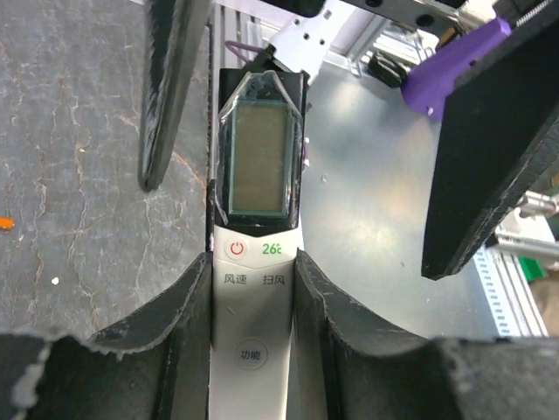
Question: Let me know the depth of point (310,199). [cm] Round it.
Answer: 55 cm

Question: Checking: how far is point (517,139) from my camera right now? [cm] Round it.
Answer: 10 cm

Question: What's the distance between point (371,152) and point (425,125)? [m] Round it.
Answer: 0.21 m

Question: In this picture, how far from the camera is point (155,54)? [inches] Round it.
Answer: 3 in

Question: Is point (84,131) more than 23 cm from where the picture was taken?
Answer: yes

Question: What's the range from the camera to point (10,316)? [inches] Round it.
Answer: 13 in

